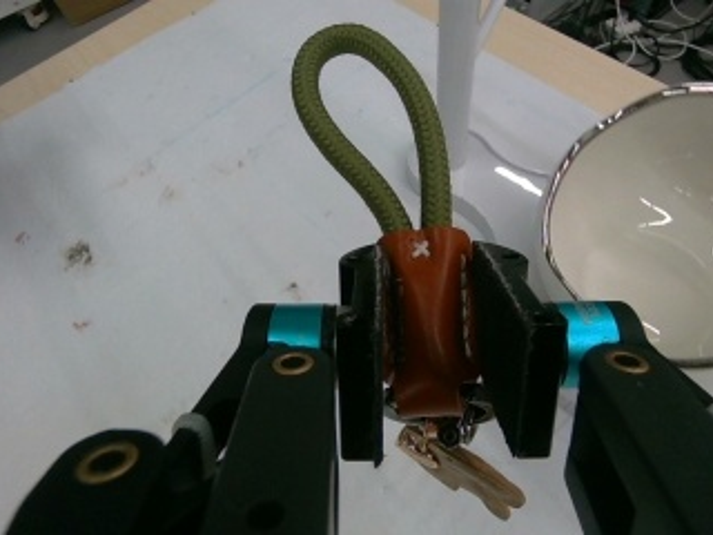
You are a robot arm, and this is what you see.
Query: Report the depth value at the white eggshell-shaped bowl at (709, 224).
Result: 24.3 centimetres.
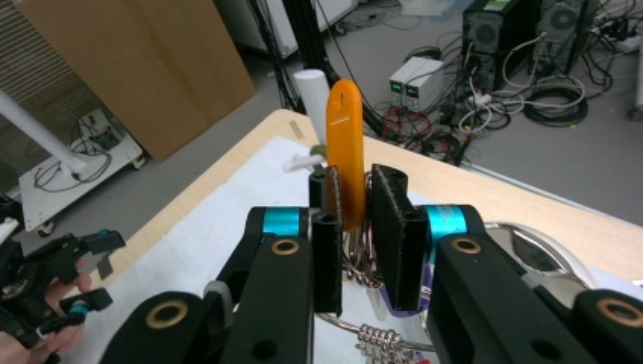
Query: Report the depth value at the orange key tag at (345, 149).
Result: 11.1 centimetres.
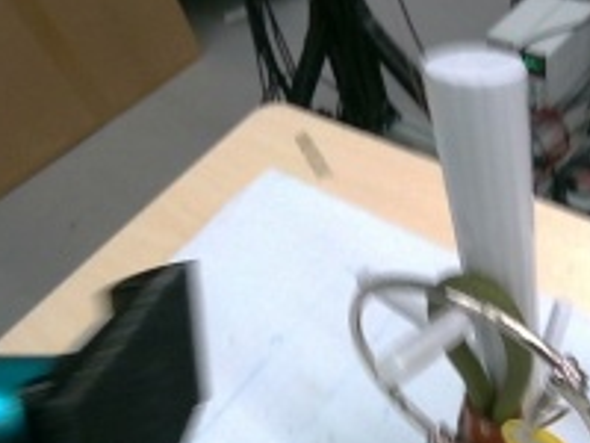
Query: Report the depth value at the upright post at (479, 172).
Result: 13.8 centimetres.
